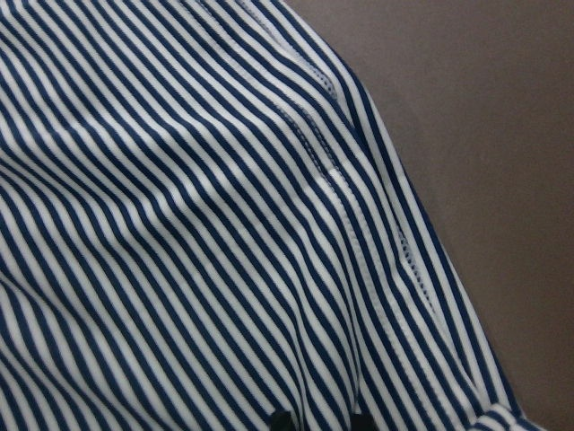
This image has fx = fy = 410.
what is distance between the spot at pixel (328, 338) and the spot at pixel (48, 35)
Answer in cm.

18.8 cm.

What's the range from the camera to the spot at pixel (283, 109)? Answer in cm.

17.8 cm.

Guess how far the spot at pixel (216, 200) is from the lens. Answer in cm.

17.2 cm.

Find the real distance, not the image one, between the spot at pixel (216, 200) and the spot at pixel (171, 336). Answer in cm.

5.7 cm.

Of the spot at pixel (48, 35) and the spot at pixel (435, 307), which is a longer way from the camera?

The spot at pixel (48, 35).

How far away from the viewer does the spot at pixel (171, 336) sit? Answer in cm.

16.4 cm.

